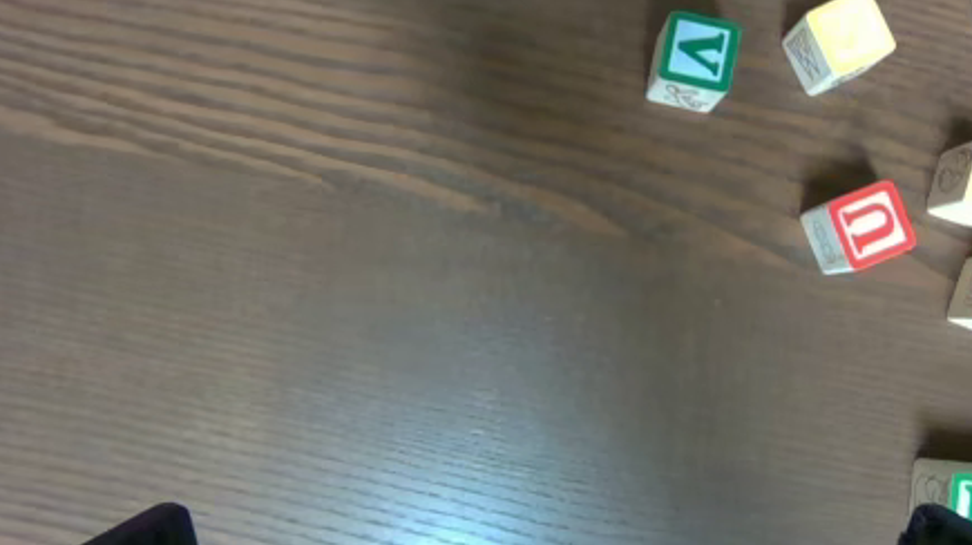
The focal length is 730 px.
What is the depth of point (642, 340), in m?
0.324
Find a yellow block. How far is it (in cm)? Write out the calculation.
Pixel: (845, 21)
Edges: (836, 1), (868, 65)
Apparent size = sqrt((868 - 836)^2 + (65 - 1)^2) = 72 px
Real size ≈ 3.0 cm
Distance = focal length * real size / apparent size = 730 * 3.0 / 72 = 30.4 cm
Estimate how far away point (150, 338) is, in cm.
31.9
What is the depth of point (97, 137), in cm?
32.2
